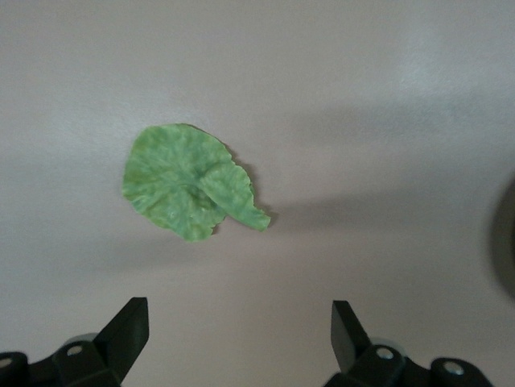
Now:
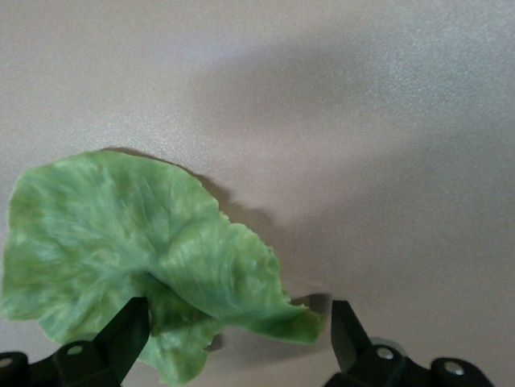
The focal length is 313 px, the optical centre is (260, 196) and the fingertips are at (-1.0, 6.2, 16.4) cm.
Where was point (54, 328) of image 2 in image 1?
[139, 206]
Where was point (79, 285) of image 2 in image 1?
[156, 186]
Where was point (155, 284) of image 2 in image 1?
[193, 192]
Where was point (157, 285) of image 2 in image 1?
[194, 192]
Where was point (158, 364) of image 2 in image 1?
[187, 231]
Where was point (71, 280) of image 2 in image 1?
[154, 182]
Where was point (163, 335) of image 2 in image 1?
[192, 217]
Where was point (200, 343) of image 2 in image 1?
[210, 224]
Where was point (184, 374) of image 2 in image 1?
[200, 236]
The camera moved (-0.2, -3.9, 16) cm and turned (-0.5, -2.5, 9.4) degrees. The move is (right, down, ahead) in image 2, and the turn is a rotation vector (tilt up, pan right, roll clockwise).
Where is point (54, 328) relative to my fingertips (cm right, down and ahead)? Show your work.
In image 1: (139, 206)
Lens distortion: small
Without the rotation = (139, 206) rotated by (0.5, 2.5, -9.4) degrees = (157, 221)
Parallax in y = 221 - 328 = -107 px
Pixels from centre = 221 - 196 = 25 px
Depth = (focal length * move down - pixels from centre * move ahead) / parallax = (313 * (-3.9) - 25 * 16) / (-107) = (-1220.7 - 400) / (-107) = -1620.7 / (-107) = 15.1 cm
Right of the camera ~ -10.1 cm
Down from the camera ~ 6.4 cm
From the fingertips = (right, down, depth) - fingertips = (-10.1, 6.4, 15.1) - (-1.0, 6.2, 16.4) = (-9.1, 0.2, -1.3) cm
Between the fingers? no
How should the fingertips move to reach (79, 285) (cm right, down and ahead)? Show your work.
In image 1: (156, 186)
Lens distortion: small
Without the rotation = (156, 186) rotated by (0.5, 2.5, -9.4) degrees = (170, 199)
Parallax in x = 170 - 79 = 91 px
Pixels from centre = 170 - 260 = -90 px
Depth = (focal length * move right - pixels from centre * move ahead) / parallax = (313 * (-0.2) - (-90) * 16) / 91 = (-62.6 - (-1440)) / 91 = 1377.4 / 91 = 15.1 cm
Right of the camera = (x - centre x) * depth / focal length = (79 - 260) * 15.1 / 313 = -8.7 cm
Down from the camera = (y - centre y) * depth / focal length = (285 - 196) * 15.1 / 313 = 4.3 cm
From the fingertips = (right, down, depth) - fingertips = (-8.7, 4.3, 15.1) - (-1.0, 6.2, 16.4) = (-7.7, -1.9, -1.3) cm
Between the fingers? no
